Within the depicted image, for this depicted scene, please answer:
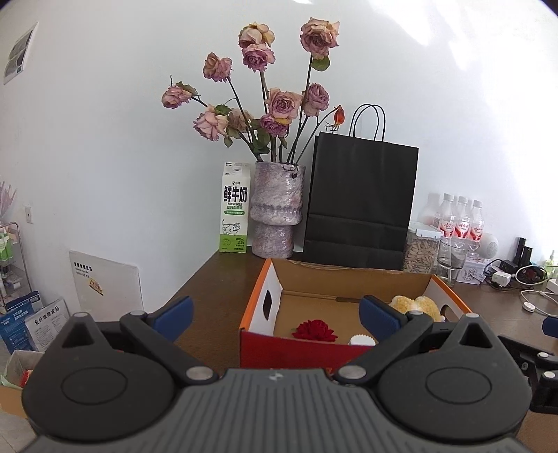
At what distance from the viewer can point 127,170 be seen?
2.520 feet

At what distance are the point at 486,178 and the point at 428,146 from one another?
246 mm

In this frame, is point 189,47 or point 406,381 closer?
point 406,381

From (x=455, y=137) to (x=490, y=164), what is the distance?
16.7cm

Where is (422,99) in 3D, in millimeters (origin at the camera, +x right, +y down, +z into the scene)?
(426, -392, 601)

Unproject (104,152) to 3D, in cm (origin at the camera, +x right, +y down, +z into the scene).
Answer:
(-62.8, -29.2, 76.4)

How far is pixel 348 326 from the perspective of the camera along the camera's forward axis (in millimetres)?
396

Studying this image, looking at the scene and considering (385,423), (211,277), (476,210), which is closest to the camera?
(385,423)

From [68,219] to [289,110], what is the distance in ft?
3.310

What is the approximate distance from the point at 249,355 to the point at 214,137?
418 millimetres

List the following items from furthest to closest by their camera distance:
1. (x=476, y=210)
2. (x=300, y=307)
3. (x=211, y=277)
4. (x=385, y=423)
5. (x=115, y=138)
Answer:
1. (x=115, y=138)
2. (x=476, y=210)
3. (x=211, y=277)
4. (x=300, y=307)
5. (x=385, y=423)

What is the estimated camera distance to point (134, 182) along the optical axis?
776 millimetres

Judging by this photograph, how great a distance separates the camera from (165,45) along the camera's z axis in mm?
644

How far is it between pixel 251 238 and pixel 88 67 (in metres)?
0.982

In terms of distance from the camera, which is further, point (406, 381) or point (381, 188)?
point (381, 188)

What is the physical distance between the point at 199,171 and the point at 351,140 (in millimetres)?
440

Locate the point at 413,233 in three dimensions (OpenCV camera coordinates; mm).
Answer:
(346, 2, 596)

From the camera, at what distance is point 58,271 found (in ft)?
3.096

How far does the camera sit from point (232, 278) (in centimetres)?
54.0

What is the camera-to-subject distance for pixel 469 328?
0.076 meters

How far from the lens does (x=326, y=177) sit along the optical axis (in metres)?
0.599

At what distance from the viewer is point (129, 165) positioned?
0.763 meters

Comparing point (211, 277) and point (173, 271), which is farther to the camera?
point (173, 271)
